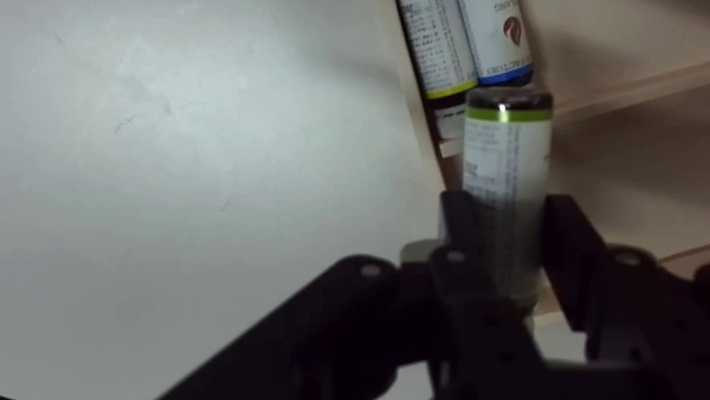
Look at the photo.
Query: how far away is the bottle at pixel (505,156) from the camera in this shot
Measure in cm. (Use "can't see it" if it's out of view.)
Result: About 16 centimetres.
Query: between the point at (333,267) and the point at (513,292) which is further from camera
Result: The point at (513,292).
